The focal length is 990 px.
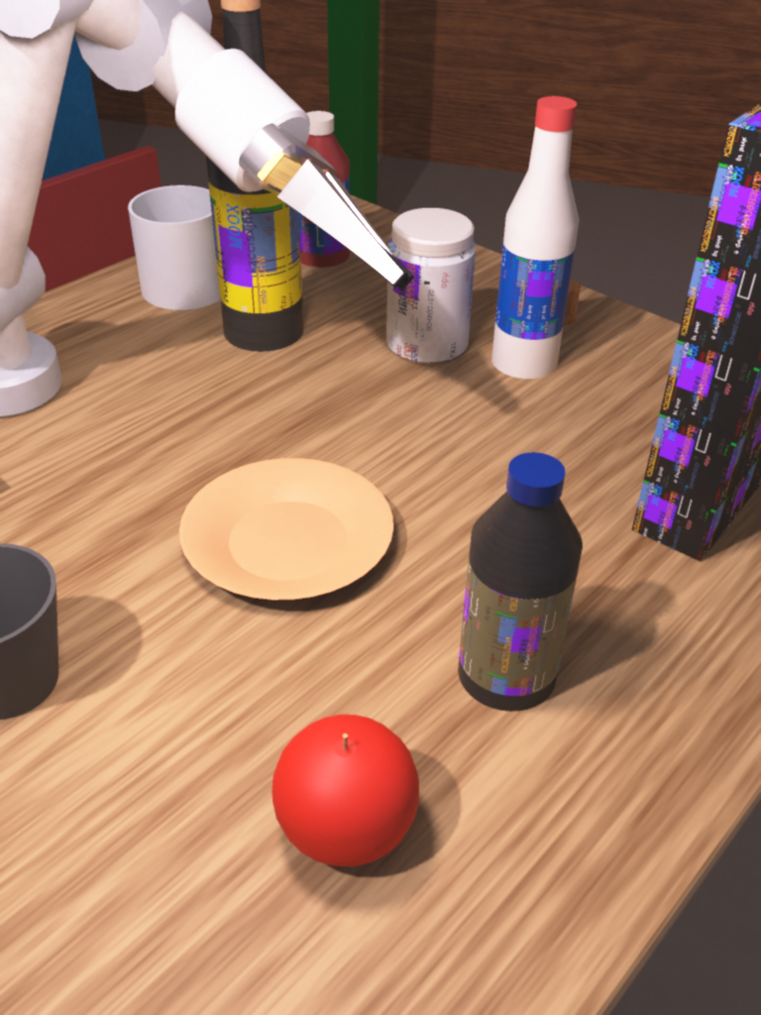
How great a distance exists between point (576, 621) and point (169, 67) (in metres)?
0.47

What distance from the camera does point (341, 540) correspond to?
718mm

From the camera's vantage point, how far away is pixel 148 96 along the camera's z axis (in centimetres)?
388.6

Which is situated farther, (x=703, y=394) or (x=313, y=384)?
(x=313, y=384)

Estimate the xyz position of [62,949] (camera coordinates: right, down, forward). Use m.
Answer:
(-0.157, 0.219, 0.493)

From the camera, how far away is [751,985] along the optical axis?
1.41m

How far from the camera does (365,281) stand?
3.367ft

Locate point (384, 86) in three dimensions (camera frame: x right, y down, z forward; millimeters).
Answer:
(16, -1520, 3595)

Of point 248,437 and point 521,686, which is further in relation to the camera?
point 248,437

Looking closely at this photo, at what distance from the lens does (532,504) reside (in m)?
0.52

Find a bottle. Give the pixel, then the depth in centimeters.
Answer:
[538, 251], 81.1 centimeters

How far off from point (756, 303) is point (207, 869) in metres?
0.45

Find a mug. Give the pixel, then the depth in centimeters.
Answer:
(175, 247), 93.3 centimeters

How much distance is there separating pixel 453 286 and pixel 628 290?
2.27 metres

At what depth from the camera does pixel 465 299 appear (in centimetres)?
87.4

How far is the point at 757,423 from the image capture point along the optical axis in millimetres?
670

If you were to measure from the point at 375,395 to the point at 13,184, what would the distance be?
0.33 metres

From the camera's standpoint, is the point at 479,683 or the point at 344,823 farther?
the point at 479,683

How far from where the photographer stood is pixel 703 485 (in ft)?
2.22
